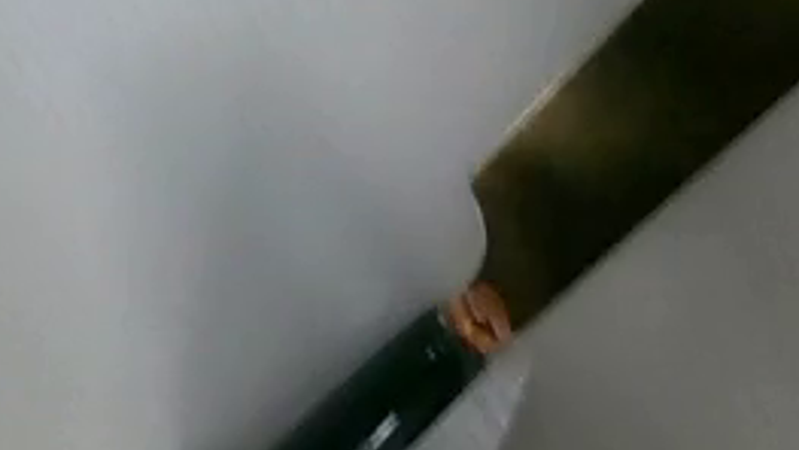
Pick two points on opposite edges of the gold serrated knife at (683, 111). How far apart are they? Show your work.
True span ≈ 1.6 cm
Edges: (611, 34), (723, 154)
Span in the image = √((723 − 611)² + (154 − 34)²) = 164 px
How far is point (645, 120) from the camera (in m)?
0.115
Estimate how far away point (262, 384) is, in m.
0.147
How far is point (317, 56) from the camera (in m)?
0.122
